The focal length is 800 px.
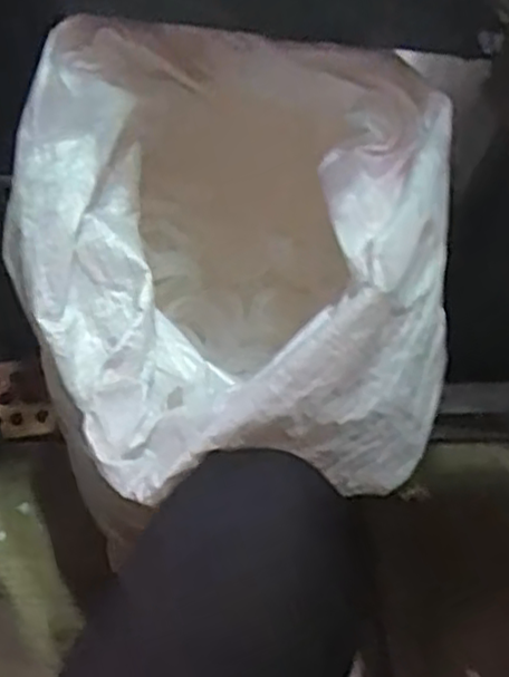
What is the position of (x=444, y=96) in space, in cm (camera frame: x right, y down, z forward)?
(14.1, -18.0, 60.7)

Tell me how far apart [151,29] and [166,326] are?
0.228 m

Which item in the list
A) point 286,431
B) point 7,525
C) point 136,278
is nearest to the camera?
point 286,431

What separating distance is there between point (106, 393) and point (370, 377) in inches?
7.02

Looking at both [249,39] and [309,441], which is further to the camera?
[249,39]

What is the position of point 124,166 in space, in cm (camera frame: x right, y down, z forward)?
(-10.3, -13.6, 63.0)

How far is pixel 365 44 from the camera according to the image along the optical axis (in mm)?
612

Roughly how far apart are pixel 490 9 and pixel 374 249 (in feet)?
0.692

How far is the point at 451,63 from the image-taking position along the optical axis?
60.4 cm

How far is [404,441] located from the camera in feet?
1.875

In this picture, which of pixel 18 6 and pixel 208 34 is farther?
pixel 18 6

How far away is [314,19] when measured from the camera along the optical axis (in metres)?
0.597

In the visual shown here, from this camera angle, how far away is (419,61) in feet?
2.001

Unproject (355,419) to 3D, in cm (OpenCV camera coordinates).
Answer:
(6.6, 5.4, 52.6)

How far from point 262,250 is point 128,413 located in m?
0.246

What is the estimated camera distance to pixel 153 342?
0.556 m

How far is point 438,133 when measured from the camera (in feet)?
1.923

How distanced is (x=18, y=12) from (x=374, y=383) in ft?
1.443

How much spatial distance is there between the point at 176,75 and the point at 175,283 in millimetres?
164

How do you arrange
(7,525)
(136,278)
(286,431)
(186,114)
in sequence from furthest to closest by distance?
(7,525) > (186,114) > (136,278) > (286,431)

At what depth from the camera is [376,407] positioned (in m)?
0.538

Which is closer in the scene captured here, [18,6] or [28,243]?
[28,243]

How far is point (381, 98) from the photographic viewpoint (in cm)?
61.5
